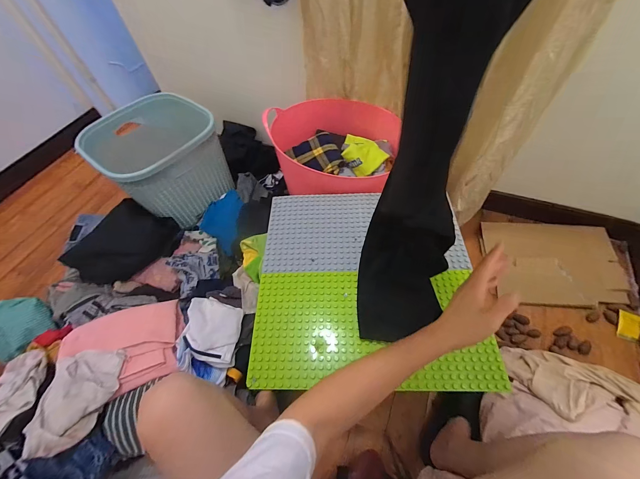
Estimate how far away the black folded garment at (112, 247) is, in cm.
96.8
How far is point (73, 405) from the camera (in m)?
0.613
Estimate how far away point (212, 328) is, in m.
0.761
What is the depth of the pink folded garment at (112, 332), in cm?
73.2
